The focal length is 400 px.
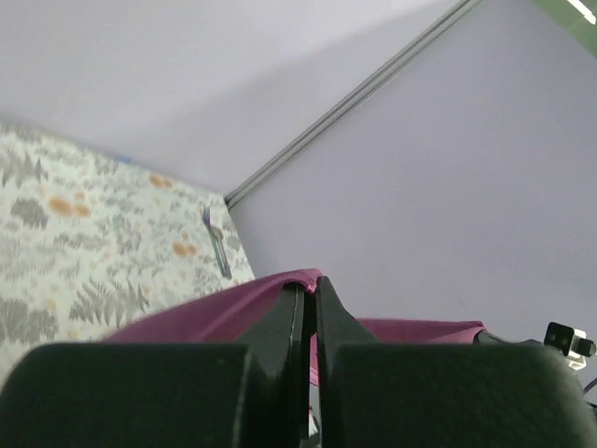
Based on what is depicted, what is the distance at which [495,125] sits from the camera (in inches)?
35.50

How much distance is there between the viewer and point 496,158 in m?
0.892

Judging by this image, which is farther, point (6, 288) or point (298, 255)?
point (298, 255)

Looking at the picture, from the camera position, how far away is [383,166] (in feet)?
3.395

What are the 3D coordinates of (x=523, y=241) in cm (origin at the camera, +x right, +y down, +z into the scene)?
(48.7, 3.7, 83.9)

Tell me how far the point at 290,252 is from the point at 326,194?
192 mm

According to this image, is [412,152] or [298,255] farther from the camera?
[298,255]

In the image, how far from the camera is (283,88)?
97.8 cm

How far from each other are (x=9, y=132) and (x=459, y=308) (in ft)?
3.172

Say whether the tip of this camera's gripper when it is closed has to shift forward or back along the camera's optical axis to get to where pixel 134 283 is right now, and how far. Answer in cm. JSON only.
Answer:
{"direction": "forward", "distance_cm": 62.0}

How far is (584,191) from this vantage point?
0.791m

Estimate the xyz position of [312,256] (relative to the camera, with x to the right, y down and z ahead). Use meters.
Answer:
(0.038, 0.088, 1.101)

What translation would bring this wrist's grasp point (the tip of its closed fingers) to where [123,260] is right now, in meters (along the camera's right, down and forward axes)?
(-0.339, 0.050, 0.632)

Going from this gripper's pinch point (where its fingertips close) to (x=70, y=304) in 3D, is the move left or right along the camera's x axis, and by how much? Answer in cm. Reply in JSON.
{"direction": "left", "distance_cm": 36.3}

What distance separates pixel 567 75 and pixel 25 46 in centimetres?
104.0

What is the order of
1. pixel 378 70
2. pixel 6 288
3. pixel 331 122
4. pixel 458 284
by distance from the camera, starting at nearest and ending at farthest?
pixel 6 288 < pixel 458 284 < pixel 378 70 < pixel 331 122

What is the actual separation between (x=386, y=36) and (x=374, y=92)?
5.91 inches

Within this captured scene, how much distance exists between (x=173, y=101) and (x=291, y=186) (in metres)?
0.415

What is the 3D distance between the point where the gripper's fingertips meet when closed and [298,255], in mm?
976

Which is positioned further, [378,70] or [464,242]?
[378,70]

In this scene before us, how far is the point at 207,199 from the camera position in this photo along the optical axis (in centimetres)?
115.2

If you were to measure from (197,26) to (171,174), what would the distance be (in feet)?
1.374

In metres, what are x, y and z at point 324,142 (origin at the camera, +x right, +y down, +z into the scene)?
(0.074, -0.231, 1.141)

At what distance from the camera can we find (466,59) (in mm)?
958

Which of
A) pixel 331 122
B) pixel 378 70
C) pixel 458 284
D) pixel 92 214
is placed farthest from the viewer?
pixel 331 122

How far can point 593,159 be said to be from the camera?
79.1cm

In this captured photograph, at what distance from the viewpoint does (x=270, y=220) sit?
3.907 feet
